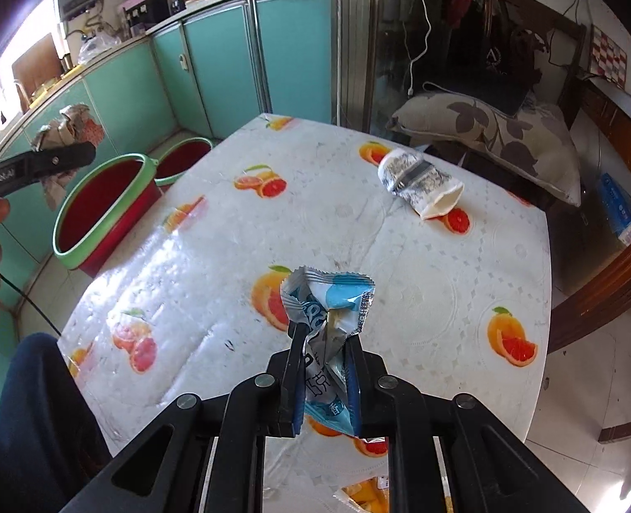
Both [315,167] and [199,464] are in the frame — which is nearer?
[199,464]

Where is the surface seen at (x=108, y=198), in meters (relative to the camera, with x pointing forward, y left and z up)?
(0.398, 0.437, 0.128)

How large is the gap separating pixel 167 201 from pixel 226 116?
89.6 centimetres

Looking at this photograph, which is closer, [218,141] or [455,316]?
[455,316]

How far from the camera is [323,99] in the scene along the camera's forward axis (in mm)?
668

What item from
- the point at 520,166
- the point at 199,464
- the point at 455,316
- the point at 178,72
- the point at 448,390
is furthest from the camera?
the point at 178,72

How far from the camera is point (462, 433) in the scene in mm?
46

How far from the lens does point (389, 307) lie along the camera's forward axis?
225 mm

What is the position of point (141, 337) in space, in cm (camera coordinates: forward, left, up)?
(21.5, 18.5, -8.3)

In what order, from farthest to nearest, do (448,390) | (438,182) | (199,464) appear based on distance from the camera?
(438,182), (448,390), (199,464)

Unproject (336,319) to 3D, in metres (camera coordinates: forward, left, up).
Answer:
(0.107, -0.009, -0.027)

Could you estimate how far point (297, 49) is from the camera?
1.849 feet

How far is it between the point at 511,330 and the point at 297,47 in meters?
0.81

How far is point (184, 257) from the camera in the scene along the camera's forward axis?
0.872 feet

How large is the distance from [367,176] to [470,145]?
350 millimetres

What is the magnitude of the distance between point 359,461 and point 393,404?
15.1 cm

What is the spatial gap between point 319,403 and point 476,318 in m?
0.19

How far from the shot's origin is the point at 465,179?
31.4cm

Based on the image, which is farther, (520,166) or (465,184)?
(520,166)

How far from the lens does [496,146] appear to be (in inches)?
16.74

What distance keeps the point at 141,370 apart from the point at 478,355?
33.0 cm

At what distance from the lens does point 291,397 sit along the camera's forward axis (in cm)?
6.6

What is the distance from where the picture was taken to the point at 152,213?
31.1 cm
